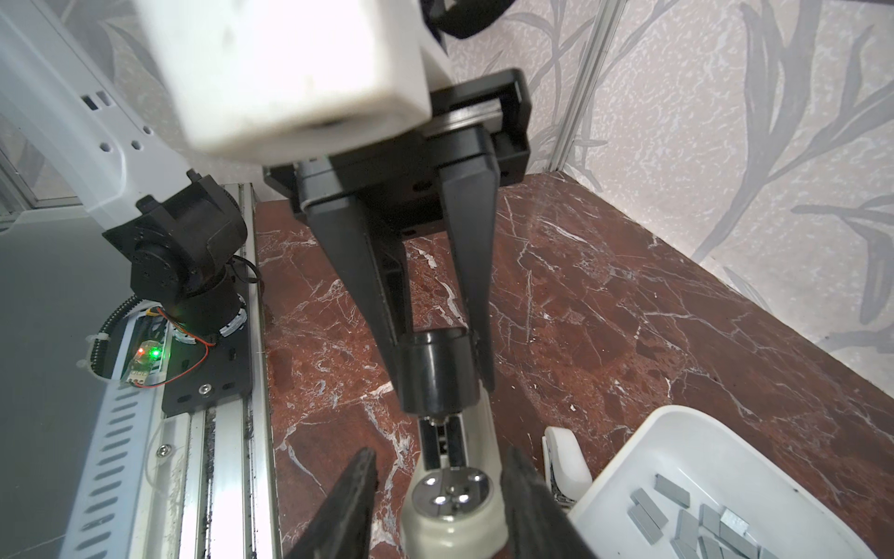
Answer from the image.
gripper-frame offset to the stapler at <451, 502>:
0.6 centimetres to the right; 1.4 centimetres down; 0.3 centimetres back.
